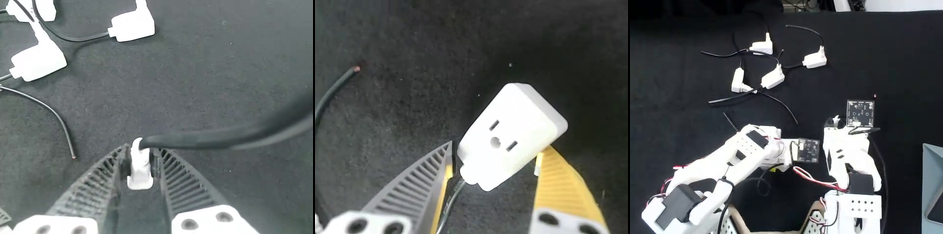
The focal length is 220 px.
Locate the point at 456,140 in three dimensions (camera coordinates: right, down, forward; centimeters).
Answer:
(-0.6, 1.5, 13.0)

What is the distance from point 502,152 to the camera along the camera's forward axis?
10.6cm

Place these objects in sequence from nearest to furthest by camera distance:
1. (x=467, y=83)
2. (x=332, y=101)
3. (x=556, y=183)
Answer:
1. (x=556, y=183)
2. (x=467, y=83)
3. (x=332, y=101)

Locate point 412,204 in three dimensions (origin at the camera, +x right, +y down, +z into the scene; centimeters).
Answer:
(-2.0, 3.4, 8.3)

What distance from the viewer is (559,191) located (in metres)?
0.088

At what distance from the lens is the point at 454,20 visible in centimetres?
11.2

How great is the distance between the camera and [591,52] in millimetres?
100

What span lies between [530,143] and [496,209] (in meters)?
0.060

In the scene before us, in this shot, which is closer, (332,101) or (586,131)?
(586,131)

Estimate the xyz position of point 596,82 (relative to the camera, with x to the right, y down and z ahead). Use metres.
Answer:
(0.059, -0.014, 0.102)

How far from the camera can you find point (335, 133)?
0.154 meters

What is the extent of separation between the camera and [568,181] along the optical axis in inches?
3.67

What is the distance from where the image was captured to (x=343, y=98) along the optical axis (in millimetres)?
144

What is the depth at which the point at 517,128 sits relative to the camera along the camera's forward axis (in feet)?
0.325

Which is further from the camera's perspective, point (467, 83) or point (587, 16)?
point (467, 83)

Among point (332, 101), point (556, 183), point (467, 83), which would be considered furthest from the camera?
point (332, 101)

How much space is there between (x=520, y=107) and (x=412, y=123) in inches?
2.71

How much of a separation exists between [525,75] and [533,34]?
19 mm

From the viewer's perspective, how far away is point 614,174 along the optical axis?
0.111m

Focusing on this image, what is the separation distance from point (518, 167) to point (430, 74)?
2.64 inches

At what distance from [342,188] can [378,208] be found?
107mm

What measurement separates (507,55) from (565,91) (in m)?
0.033
